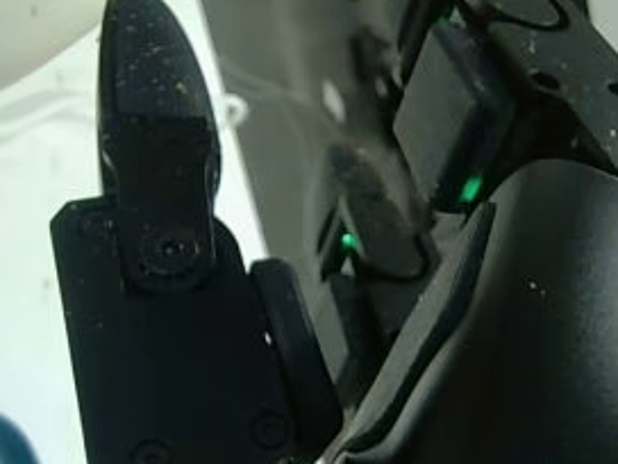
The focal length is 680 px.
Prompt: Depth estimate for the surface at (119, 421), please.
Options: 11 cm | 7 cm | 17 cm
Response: 7 cm

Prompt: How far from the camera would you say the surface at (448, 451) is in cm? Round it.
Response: 6 cm

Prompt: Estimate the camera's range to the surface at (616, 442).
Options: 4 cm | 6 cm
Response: 6 cm

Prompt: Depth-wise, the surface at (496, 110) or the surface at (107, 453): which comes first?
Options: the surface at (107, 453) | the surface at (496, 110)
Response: the surface at (107, 453)

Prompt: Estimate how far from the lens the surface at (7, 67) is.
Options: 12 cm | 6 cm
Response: 12 cm

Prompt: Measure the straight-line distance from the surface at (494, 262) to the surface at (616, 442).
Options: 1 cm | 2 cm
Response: 2 cm

